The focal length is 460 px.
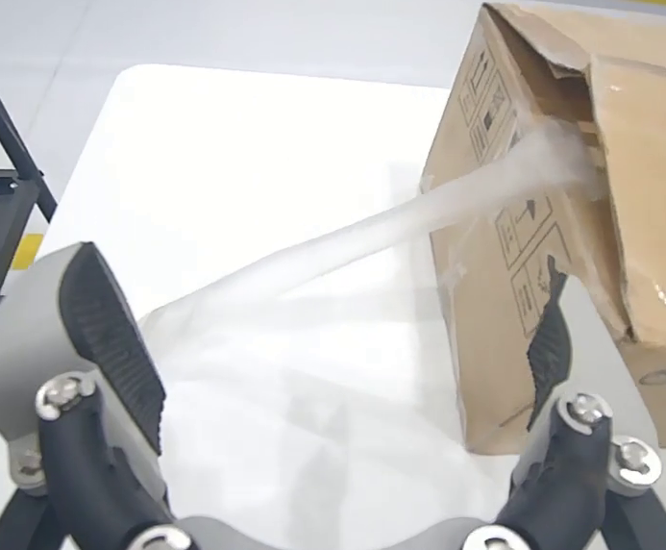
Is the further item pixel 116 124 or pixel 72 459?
pixel 116 124

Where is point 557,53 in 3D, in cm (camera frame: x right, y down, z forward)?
(11.0, -10.9, 21.8)

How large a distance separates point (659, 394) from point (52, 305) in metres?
0.233

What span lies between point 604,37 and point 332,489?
304mm

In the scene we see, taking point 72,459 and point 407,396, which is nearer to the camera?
point 72,459

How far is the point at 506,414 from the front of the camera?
0.771 ft

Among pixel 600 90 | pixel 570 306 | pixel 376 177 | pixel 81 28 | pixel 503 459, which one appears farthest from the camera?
pixel 81 28

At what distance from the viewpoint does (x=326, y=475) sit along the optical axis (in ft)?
0.893

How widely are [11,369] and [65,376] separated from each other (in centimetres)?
1.2

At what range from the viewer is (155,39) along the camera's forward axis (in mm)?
1533

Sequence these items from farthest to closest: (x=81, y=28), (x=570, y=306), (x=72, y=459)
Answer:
(x=81, y=28)
(x=570, y=306)
(x=72, y=459)

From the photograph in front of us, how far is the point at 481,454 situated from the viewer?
28.5cm

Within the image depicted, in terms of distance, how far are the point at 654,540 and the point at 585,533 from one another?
0.019m

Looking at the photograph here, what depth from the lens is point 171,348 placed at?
0.997ft

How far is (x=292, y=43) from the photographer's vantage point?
5.208 feet

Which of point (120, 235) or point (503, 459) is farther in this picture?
point (120, 235)

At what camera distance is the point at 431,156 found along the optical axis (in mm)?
377

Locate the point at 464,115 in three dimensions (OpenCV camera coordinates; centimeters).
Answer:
(8.9, -10.8, 30.7)

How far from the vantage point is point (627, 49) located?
9.58 inches

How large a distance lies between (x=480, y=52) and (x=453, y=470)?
0.862 ft

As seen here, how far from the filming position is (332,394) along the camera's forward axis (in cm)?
30.0

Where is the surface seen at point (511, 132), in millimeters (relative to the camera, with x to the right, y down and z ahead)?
(95, -76, 241)

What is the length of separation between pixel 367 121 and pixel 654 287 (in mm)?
339
